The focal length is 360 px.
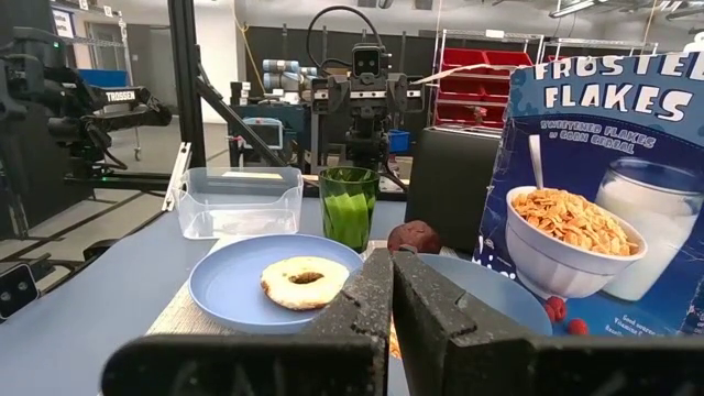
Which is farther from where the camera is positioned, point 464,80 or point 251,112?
point 464,80

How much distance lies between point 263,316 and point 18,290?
0.24 m

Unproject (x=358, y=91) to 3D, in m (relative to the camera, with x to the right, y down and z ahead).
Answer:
(0.008, -0.172, 0.569)

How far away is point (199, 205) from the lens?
508 mm

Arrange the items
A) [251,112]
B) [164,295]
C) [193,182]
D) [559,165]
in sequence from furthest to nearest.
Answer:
[251,112], [193,182], [164,295], [559,165]

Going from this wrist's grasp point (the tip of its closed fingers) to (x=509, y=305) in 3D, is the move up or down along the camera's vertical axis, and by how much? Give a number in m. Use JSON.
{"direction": "down", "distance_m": 0.080}

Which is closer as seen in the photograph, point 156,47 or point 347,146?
point 347,146

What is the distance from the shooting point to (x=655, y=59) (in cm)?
23.6

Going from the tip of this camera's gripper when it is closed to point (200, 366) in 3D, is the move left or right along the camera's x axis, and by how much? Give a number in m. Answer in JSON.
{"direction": "left", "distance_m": 0.026}

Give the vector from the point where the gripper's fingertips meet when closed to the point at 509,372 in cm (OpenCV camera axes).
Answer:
(0.7, 0.1, -6.9)

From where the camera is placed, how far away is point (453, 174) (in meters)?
0.49

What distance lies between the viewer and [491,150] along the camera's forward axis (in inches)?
18.22

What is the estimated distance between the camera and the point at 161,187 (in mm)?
756

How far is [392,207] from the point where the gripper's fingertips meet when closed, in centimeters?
60.0

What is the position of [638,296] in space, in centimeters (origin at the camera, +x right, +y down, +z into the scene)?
(20.5, 6.9, 25.3)

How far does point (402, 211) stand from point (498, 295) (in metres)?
0.35

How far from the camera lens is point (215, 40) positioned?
3656 millimetres

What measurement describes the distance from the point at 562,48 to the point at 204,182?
4366mm

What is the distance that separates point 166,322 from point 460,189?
1.268ft

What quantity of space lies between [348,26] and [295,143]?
164.4 centimetres

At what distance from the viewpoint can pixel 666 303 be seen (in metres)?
0.24

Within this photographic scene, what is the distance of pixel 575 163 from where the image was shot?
29.8 centimetres

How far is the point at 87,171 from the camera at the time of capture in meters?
0.73

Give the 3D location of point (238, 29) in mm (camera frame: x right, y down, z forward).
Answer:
(-1224, -1817, 3770)

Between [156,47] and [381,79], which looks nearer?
[381,79]

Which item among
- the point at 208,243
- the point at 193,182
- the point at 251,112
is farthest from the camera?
the point at 251,112

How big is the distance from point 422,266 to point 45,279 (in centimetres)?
50.2
